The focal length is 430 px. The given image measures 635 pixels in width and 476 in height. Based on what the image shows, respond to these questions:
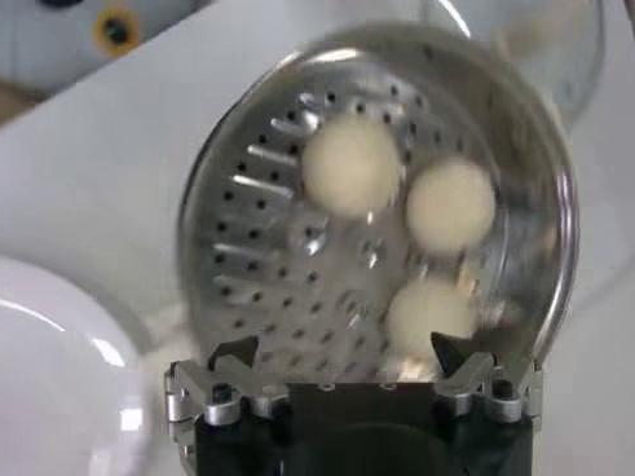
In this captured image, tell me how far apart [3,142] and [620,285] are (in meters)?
0.806

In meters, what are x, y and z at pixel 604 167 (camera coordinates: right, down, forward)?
(0.423, -0.104, 0.613)

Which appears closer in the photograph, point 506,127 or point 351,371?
point 506,127

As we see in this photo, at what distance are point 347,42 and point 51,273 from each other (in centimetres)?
32.8

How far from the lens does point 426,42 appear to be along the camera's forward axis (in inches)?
10.84

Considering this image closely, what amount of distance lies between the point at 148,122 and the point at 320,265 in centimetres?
23.4

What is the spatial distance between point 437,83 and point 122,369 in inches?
15.38

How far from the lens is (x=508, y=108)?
301 millimetres

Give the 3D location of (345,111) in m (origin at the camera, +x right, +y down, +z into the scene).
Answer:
(0.022, -0.096, 0.327)

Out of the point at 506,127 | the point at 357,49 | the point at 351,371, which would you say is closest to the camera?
the point at 357,49

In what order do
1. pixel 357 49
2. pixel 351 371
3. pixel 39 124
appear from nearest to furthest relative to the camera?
pixel 357 49 → pixel 351 371 → pixel 39 124

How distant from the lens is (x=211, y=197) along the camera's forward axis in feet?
1.008

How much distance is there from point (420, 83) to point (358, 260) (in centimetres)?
14.6

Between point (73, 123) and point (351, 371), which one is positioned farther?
point (73, 123)

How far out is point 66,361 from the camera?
419 millimetres

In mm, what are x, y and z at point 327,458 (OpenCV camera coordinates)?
(3, 66, 126)

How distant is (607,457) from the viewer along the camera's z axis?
1.491 feet

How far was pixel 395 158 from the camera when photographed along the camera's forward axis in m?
0.317

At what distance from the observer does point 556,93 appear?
0.573 meters

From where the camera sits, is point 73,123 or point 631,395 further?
point 631,395

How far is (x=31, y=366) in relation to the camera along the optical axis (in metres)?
0.412

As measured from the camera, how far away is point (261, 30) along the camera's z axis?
17.79 inches

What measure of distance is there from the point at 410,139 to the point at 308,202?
9.9cm
